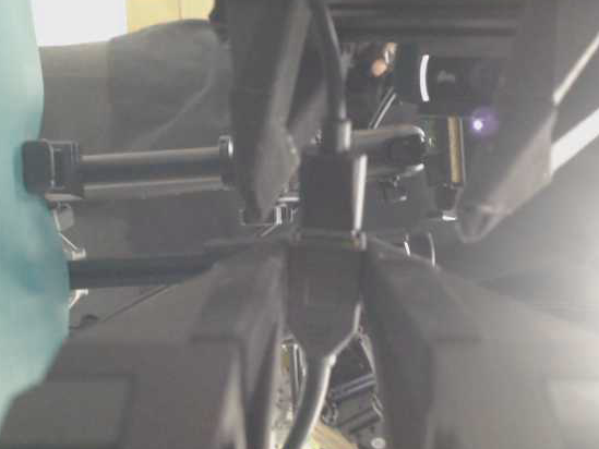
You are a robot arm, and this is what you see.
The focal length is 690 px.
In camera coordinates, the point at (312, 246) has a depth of 6.3 inches.
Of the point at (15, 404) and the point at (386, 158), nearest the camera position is the point at (15, 404).
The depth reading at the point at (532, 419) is 2.8 inches.
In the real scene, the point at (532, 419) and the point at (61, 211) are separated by 20.3 inches, point to point.
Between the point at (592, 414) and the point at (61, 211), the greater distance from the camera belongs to the point at (61, 211).
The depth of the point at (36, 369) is 17.4 inches.
